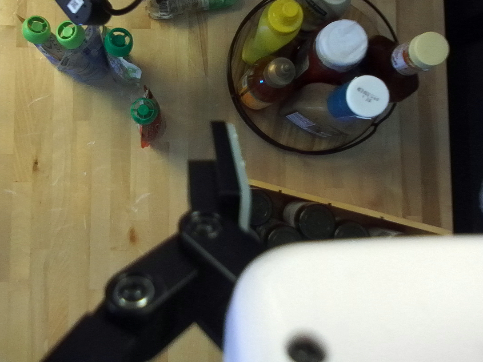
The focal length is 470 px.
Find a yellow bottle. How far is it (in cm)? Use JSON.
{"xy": [280, 19], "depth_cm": 52.3}
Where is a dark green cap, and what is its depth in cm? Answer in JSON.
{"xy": [117, 39], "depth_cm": 53.3}
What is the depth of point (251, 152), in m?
0.679
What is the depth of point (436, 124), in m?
0.685
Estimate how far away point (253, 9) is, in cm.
66.7
